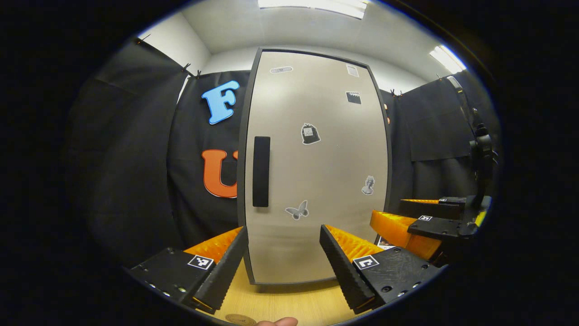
The depth at the black vertical handle at pixel 261,171 is 10.9 inches.
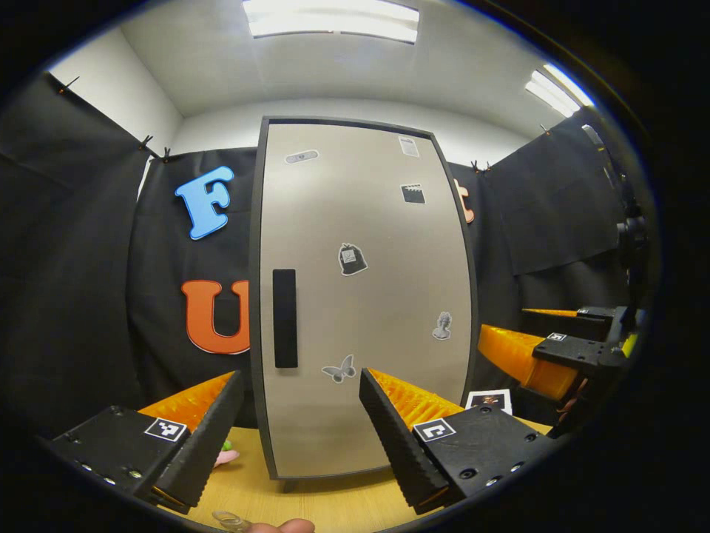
The depth at the dark handle at pixel 285,318 is 11.7 inches.
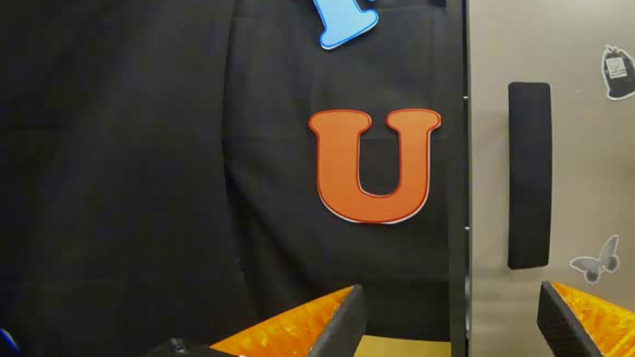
The depth at the spot at 362,50 is 30.4 inches.
